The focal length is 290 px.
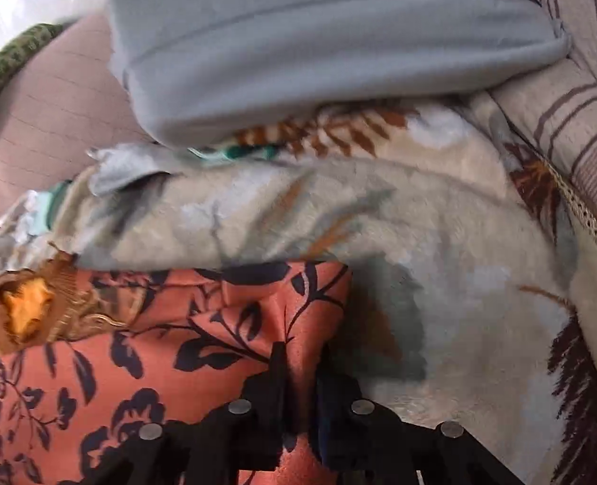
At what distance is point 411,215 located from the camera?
148 millimetres

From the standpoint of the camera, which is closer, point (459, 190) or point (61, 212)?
point (459, 190)

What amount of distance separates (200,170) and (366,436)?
0.209 m

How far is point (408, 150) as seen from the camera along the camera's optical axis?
0.178m

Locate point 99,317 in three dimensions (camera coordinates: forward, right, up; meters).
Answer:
(0.150, -0.127, -0.044)

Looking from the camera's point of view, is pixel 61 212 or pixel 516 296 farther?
pixel 61 212

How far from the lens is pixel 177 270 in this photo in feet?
0.506

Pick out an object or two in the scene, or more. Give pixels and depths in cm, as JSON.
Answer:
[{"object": "grey pillow", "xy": [316, 34], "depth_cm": 12.6}, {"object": "garment", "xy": [149, 366], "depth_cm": 11.7}, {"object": "beige leaf-print blanket", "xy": [458, 271], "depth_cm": 12.8}]

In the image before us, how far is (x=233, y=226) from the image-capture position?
6.94 inches

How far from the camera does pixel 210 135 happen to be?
17.8cm

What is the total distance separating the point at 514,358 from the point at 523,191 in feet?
0.353

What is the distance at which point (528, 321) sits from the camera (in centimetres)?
10.9

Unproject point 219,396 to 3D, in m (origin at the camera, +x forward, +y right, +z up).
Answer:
(0.105, -0.033, -0.063)

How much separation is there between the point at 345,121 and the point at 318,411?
0.178 meters

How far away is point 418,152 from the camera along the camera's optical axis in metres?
0.175

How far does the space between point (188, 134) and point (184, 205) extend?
55 mm

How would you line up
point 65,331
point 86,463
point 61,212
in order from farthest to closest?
1. point 61,212
2. point 65,331
3. point 86,463

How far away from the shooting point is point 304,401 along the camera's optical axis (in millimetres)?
87
